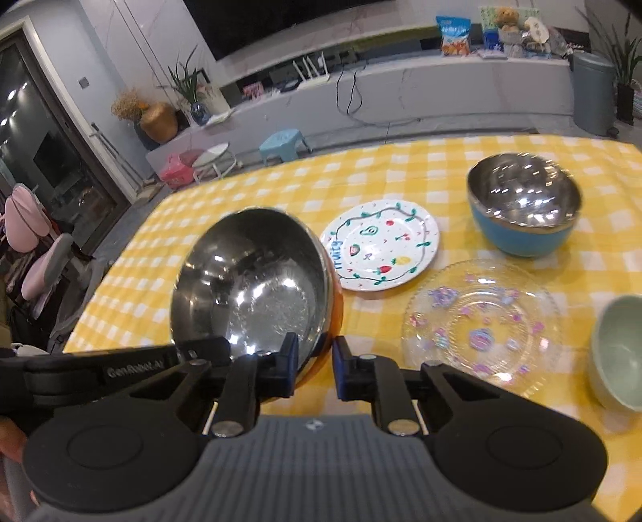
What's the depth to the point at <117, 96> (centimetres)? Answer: 195.3 cm.
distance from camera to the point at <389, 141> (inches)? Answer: 54.9 in.
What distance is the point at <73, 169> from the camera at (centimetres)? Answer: 210.6 cm.
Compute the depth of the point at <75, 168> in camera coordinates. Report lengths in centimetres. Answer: 211.4 cm.
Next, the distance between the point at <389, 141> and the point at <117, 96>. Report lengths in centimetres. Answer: 244.6 cm.
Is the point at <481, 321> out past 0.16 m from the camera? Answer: Yep.
